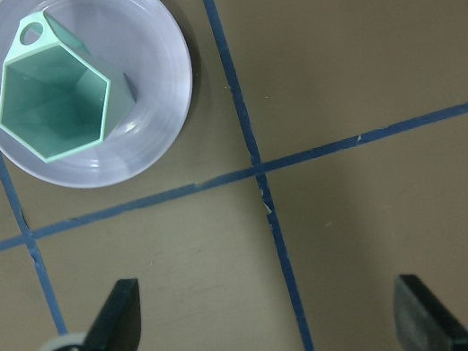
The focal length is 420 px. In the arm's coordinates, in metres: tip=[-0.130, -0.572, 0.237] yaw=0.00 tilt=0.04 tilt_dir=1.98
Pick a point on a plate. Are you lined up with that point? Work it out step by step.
Plate: at (153, 55)
Spot straight below the gripper: (250, 176)
Gap right in the image ≈ -0.090 m
Gap up in the image ≈ 0.119 m
Image right, in the arm's axes = (cos(yaw), sin(yaw)) = (cos(0.00), sin(0.00)) = (1.000, 0.000)
Image up, in the arm's axes = (-sin(yaw), cos(yaw)) = (0.000, 1.000)
Move = gap right * image right + gap up * image up = -0.090 * (1.000, 0.000) + 0.119 * (0.000, 1.000) = (-0.090, 0.119) m
Goal = tip + move = (-0.130, -0.572) + (-0.090, 0.119) = (-0.220, -0.453) m
Length of the move = sqrt((-0.090)^2 + 0.119^2) = 0.149 m
Lined up (within 0.02 m)? 0.149 >= 0.02, so no
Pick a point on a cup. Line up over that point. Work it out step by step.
Cup: at (54, 100)
Spot straight below the gripper: (250, 176)
Gap right in the image ≈ -0.173 m
Gap up in the image ≈ 0.078 m
Image right, in the arm's axes = (cos(yaw), sin(yaw)) = (cos(0.00), sin(0.00)) = (1.000, 0.000)
Image up, in the arm's axes = (-sin(yaw), cos(yaw)) = (0.000, 1.000)
Move = gap right * image right + gap up * image up = -0.173 * (1.000, 0.000) + 0.078 * (0.000, 1.000) = (-0.173, 0.078) m
Goal = tip + move = (-0.130, -0.572) + (-0.173, 0.078) = (-0.303, -0.494) m
Length of the move = sqrt((-0.173)^2 + 0.078^2) = 0.190 m
Lined up before the move (within 0.02 m)? 0.190 >= 0.02, so no
